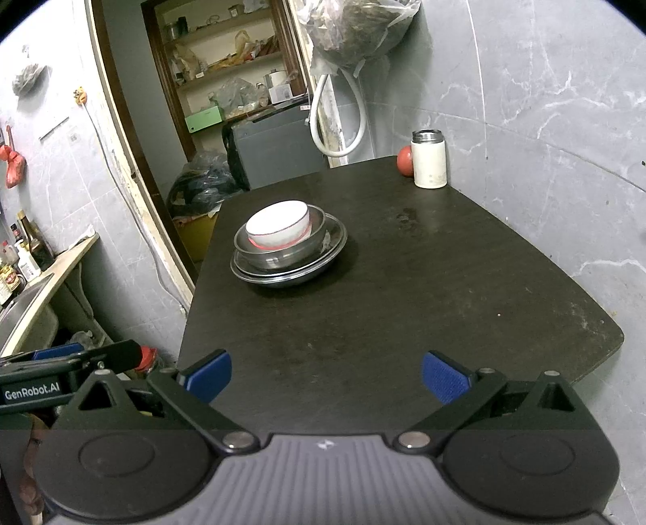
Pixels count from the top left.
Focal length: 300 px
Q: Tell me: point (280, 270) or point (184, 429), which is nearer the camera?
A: point (184, 429)
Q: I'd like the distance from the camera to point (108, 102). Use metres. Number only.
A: 0.679
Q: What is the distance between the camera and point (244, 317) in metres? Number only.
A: 0.355
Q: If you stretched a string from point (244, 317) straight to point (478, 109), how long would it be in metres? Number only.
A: 0.450
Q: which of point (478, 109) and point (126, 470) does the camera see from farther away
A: point (478, 109)
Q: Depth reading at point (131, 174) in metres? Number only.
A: 0.845
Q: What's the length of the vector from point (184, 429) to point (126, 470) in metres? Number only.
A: 0.019
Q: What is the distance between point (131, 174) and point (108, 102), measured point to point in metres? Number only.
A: 0.293
